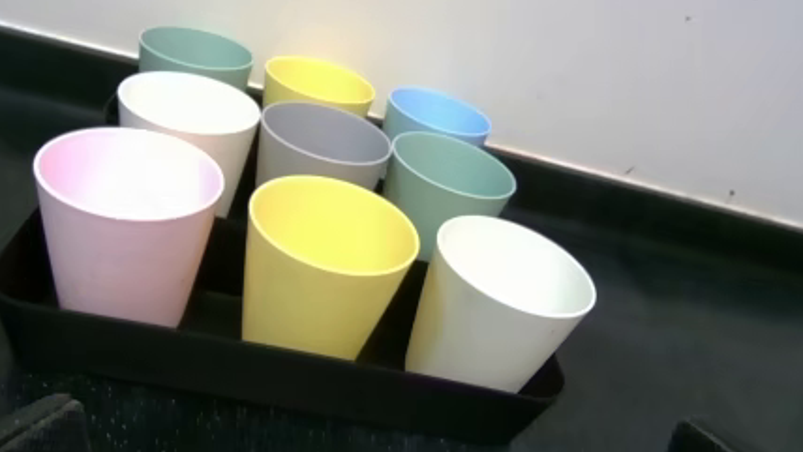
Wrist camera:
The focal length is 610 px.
Query: A cursor meant for the pink cup located at (128, 184) was placed on the yellow cup located at (333, 239) by mistake. Which direction, as seen in this photo, corrects it: right or left?
Result: Left
Query: In a mirror-image copy of this picture, where would the pink cup located at (128, 184) be relative to the yellow cup located at (333, 239): left or right?
Result: Right
Query: Would the black tray located at (196, 359) be on the right or left hand side of a person facing the camera head-on?
Result: Right
Query: If objects in the photo were listed from top to bottom, which of the yellow cup located at (333, 239) or the white cup located at (509, 316) would come earlier?
Result: The yellow cup
